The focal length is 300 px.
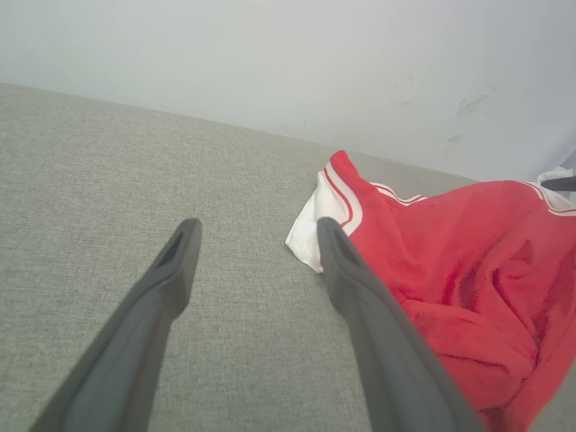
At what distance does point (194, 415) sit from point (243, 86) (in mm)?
579

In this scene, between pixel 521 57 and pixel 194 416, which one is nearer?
pixel 194 416

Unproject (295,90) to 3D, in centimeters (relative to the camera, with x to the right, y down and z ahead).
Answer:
(1.5, -27.0, 62.5)

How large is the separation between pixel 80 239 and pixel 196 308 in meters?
0.09

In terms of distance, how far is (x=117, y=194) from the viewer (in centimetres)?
23.0

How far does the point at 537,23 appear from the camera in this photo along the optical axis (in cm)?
66.4

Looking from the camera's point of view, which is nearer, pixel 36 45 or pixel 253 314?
pixel 253 314

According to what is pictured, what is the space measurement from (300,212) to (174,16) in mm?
444

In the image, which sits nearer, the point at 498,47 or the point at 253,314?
the point at 253,314

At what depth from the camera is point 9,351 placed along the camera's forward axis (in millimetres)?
132

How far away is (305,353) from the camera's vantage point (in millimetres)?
189

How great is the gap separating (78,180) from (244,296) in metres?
0.17

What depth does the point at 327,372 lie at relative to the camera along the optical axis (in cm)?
18.7

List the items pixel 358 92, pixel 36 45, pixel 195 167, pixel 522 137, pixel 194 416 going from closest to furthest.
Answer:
pixel 194 416
pixel 195 167
pixel 36 45
pixel 358 92
pixel 522 137

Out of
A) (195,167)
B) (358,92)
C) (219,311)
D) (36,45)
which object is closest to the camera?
(219,311)

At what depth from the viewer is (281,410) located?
6.42 inches

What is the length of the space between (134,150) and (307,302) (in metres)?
0.23

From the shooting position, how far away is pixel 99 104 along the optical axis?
354mm

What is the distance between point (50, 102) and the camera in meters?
0.31

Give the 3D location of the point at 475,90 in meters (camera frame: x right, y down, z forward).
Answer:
(0.470, -0.317, 0.743)

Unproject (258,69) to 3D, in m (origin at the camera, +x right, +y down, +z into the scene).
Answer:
(-0.059, -0.294, 0.577)

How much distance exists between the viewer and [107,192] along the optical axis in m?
0.23

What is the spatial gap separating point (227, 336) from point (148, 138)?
0.24 meters
